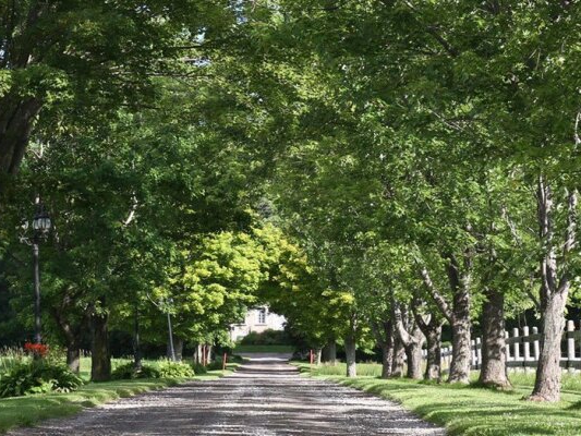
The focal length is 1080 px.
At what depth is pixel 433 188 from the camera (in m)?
26.2

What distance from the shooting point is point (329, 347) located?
235ft

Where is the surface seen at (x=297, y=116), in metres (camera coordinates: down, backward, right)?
(-2.23, -23.51, 0.14)

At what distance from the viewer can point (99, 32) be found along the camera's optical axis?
20771 millimetres

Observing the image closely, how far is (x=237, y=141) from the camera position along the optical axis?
26.0 meters

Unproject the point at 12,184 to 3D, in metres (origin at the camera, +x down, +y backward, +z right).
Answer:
(-0.71, -23.01, -5.97)

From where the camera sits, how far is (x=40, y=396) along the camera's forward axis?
24760 mm

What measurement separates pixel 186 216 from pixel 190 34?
384 inches

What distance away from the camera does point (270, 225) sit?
7499 centimetres

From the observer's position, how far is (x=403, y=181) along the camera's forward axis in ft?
88.7

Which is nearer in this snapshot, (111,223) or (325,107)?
(325,107)

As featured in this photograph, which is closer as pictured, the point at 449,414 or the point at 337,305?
the point at 449,414

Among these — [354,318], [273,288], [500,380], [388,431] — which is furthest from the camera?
[273,288]

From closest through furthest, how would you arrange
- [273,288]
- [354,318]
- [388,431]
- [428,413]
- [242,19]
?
[388,431]
[428,413]
[242,19]
[354,318]
[273,288]

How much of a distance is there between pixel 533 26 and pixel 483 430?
5.42m

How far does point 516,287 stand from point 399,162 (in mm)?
6456

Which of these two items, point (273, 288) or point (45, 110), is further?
point (273, 288)

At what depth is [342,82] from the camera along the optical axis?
1866 cm

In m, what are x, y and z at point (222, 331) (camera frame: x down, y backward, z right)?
(6.44, -60.81, -3.82)

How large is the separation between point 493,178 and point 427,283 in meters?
10.7

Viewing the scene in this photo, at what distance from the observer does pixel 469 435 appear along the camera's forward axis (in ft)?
48.3

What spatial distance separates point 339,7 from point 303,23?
0.82m

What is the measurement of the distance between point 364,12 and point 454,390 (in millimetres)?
15048
